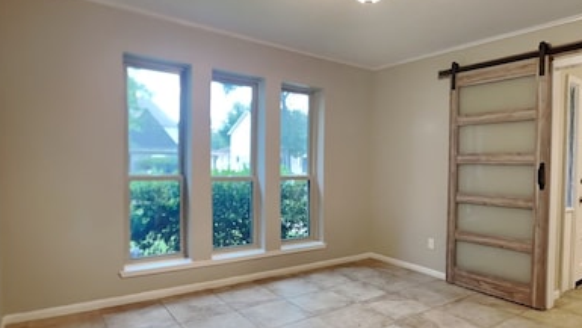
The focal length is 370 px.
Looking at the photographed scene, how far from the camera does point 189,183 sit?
3725mm

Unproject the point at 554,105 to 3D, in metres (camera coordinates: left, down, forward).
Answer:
(-2.40, -0.54, 3.28)

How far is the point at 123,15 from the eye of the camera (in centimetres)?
335

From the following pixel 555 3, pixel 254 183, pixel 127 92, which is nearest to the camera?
pixel 555 3

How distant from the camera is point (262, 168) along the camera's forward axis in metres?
4.22

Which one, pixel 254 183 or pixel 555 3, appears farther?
pixel 254 183

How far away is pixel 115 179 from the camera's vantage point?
3.35 m

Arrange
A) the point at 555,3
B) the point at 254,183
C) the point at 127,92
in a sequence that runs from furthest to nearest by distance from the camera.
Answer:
the point at 254,183 > the point at 127,92 > the point at 555,3

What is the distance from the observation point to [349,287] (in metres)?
3.84

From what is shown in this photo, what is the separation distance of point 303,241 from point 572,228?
2951mm

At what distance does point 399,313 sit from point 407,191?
1827 mm

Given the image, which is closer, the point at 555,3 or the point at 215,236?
the point at 555,3

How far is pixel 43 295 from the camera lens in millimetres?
3064

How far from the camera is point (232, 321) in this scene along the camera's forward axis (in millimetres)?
3020

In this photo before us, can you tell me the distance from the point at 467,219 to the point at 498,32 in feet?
6.36

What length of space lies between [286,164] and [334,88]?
1162 mm

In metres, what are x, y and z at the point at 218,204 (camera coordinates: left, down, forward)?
(0.76, 0.44, 4.04)

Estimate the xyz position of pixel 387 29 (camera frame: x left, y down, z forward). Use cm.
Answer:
(-96, -132, 364)

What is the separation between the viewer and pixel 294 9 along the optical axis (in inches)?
128

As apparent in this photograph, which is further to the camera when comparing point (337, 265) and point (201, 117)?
point (337, 265)

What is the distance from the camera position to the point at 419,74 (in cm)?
447

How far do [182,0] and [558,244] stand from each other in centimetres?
414

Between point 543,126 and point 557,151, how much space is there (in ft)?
0.97
